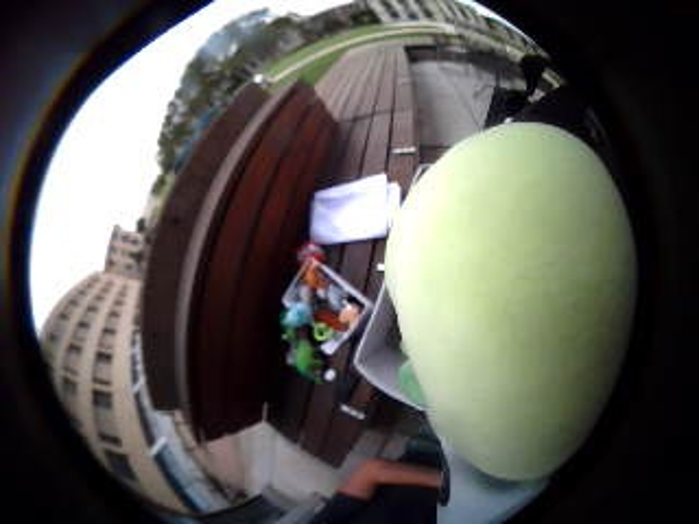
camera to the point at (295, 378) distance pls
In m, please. ~0.709 m
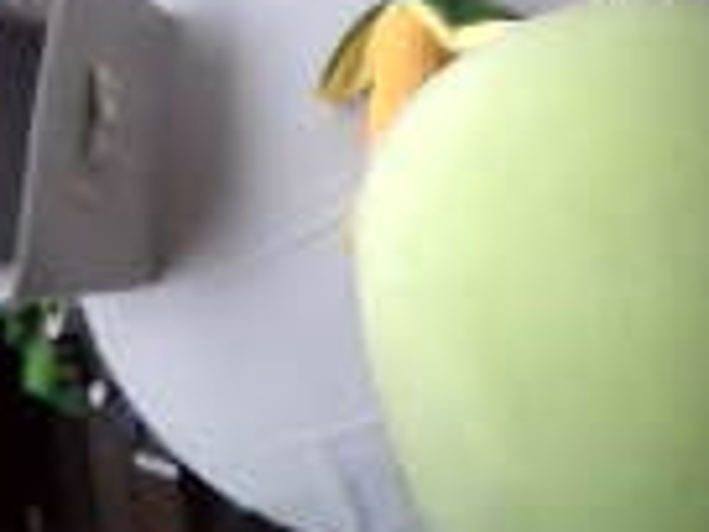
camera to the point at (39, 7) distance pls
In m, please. ~0.304 m
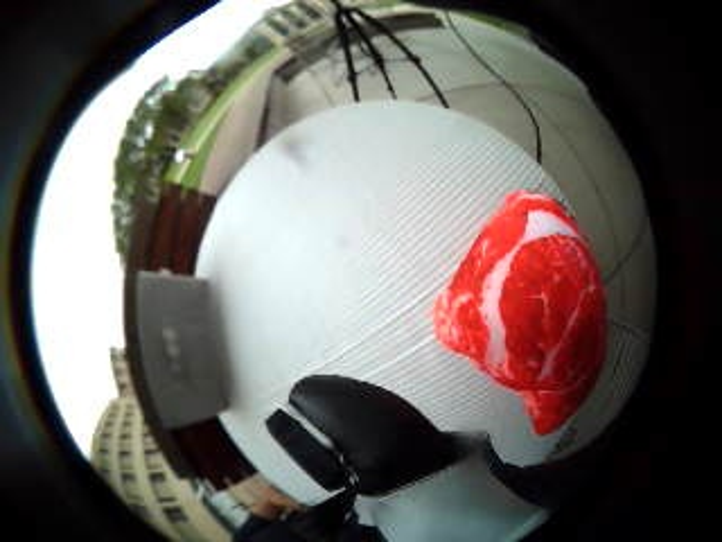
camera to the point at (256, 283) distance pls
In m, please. ~0.245 m
